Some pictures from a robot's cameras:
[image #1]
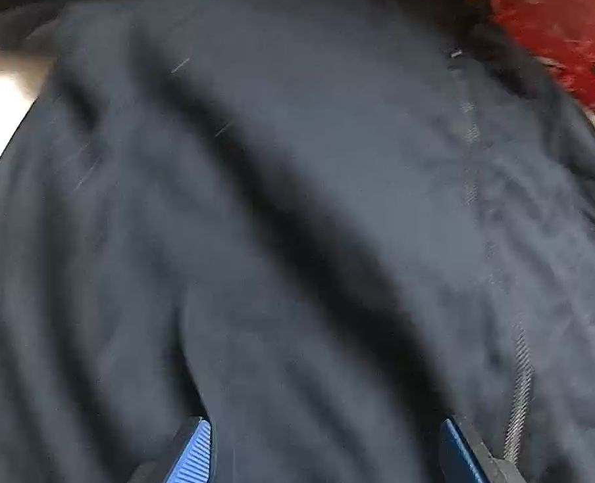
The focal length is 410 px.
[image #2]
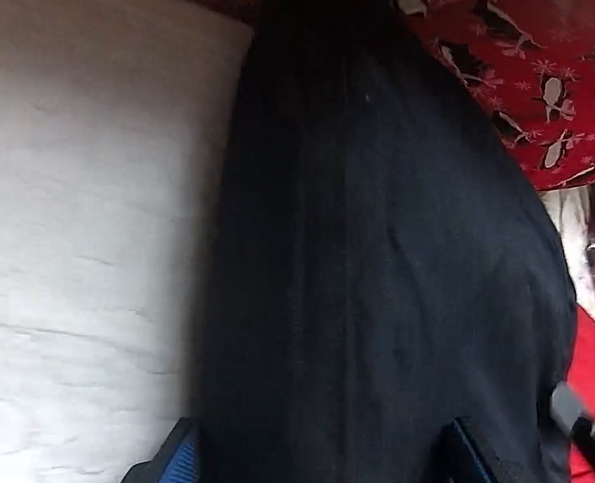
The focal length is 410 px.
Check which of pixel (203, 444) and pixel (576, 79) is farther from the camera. pixel (576, 79)
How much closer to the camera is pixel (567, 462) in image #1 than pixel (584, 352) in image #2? 23.3 cm
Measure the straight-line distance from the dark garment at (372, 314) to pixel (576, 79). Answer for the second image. approximately 26.7 cm
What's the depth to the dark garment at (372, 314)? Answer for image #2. approximately 10.8 cm
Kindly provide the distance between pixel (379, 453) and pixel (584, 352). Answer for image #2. approximately 46.3 cm
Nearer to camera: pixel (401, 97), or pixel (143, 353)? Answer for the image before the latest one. pixel (143, 353)
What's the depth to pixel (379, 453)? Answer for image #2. approximately 9.5 cm
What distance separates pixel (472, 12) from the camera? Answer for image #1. approximately 32.4 cm
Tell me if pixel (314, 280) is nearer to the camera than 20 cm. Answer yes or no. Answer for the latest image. yes
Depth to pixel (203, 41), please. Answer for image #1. approximately 17.9 cm
